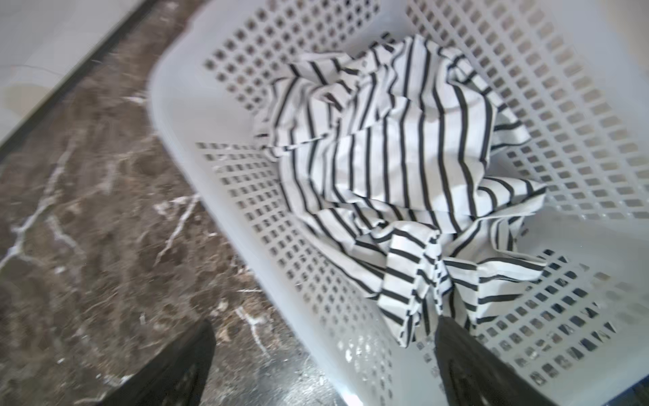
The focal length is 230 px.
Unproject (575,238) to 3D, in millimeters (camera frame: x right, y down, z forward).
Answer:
(238, 32, 214)

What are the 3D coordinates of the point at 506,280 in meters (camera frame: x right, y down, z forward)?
(0.161, 0.065, 0.200)

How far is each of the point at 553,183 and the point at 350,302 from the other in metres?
0.21

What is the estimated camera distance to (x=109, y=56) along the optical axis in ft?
0.90

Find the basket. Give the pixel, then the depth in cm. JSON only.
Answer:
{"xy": [245, 197], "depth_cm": 17.9}

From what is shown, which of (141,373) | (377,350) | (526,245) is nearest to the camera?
(141,373)

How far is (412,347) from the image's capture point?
226 mm

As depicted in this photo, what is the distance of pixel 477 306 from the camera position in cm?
19.7

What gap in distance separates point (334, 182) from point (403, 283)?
0.11m

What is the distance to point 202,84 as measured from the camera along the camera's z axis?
17.4cm

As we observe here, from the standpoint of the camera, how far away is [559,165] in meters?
0.20

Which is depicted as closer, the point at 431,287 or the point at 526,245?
the point at 431,287

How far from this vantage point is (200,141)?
0.564ft

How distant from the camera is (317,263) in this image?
205 mm

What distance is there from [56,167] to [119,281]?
156 millimetres

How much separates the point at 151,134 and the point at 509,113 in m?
0.37

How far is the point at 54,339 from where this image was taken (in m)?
0.30

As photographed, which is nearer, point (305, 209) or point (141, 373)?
point (141, 373)
